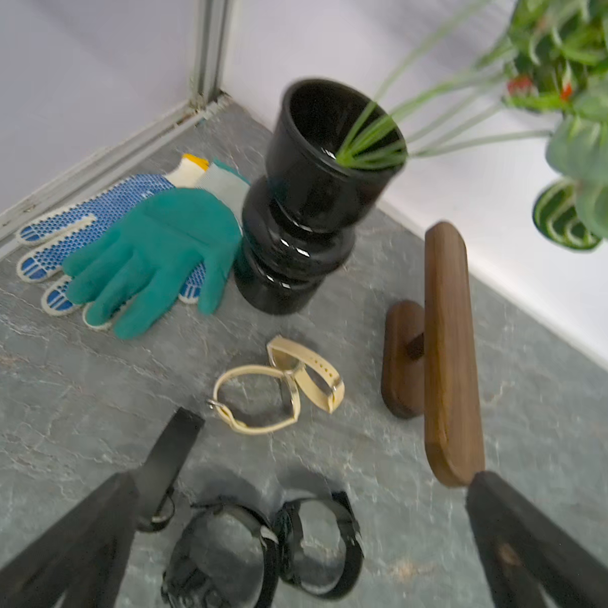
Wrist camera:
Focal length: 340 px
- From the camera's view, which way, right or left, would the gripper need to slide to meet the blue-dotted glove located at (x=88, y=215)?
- Left.
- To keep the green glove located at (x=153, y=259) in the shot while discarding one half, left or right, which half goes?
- Right.
